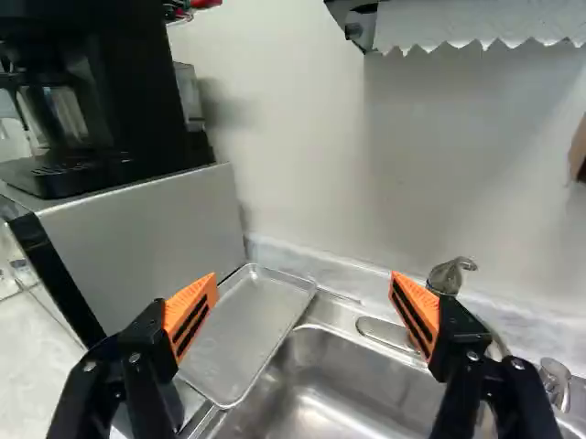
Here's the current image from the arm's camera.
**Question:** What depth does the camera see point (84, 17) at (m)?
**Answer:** 0.266 m.

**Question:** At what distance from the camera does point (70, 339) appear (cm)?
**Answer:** 44.7 cm.

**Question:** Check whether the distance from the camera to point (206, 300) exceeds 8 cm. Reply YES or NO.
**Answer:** YES.

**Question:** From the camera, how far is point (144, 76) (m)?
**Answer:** 0.347 m.

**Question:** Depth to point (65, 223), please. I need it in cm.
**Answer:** 27.6 cm.

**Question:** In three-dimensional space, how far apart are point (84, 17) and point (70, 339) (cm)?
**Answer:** 58.6 cm.

